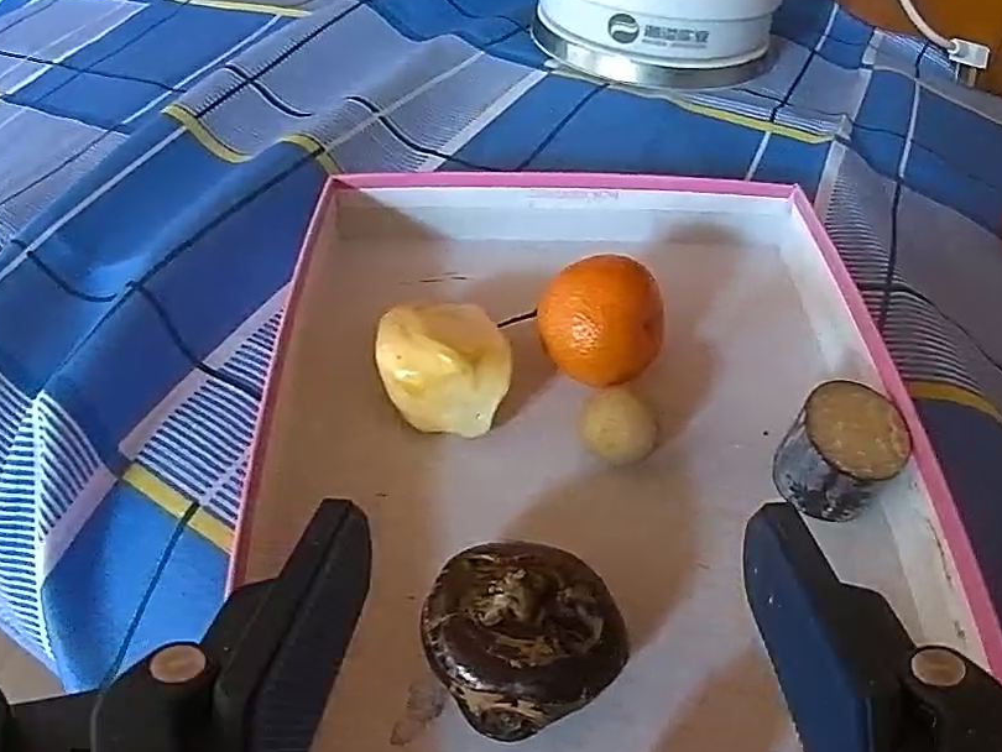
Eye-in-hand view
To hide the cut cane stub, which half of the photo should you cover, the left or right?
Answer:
right
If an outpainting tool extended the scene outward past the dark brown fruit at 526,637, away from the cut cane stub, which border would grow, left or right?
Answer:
left
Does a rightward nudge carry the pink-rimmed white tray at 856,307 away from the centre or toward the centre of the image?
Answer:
away from the centre
